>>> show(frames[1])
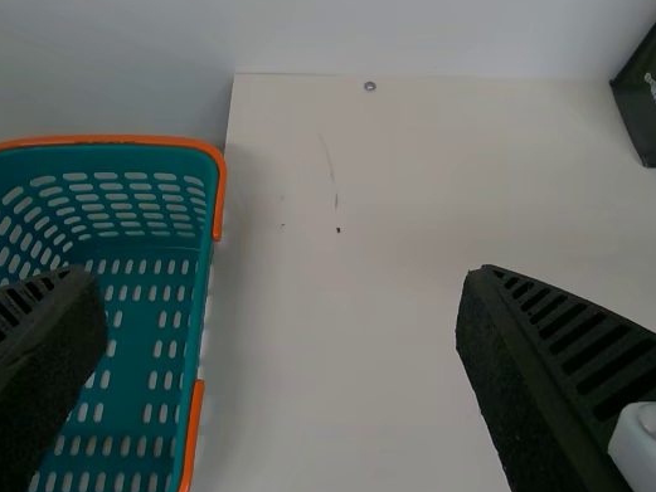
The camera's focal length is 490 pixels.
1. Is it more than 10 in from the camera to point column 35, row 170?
yes
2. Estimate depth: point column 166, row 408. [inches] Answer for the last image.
22.3 in from the camera.
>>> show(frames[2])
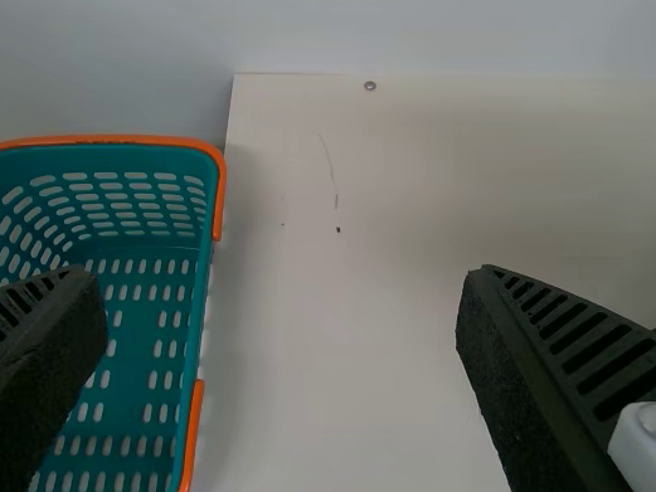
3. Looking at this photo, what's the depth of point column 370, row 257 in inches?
About 19.8 in from the camera.
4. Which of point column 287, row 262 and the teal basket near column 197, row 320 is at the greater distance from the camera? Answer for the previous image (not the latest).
Farther: point column 287, row 262
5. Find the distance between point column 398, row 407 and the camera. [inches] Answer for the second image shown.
It's 17.2 in away.
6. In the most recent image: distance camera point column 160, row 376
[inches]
Roughly 23.2 in from the viewpoint.
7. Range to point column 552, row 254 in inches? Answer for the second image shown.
I'd say 20.1 in.
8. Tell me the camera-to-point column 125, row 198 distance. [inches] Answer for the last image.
About 23.0 in.
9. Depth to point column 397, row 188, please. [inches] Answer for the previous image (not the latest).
The camera is 21.5 in from point column 397, row 188.
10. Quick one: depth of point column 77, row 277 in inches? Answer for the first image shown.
4.1 in, roughly.
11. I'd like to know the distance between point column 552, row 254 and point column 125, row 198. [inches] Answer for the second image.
Somewhere around 19.2 in.
